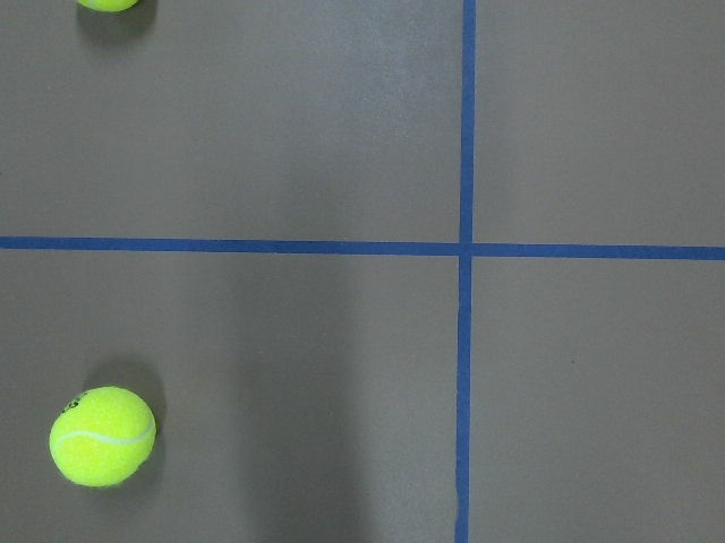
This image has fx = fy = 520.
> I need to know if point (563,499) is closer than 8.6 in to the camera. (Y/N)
N
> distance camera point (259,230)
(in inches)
Close to 16 in.
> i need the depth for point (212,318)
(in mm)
Approximately 414 mm.
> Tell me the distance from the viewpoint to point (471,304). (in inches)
16 in.
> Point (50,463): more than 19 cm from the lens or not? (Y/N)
Y
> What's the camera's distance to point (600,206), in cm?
I'd say 40 cm.
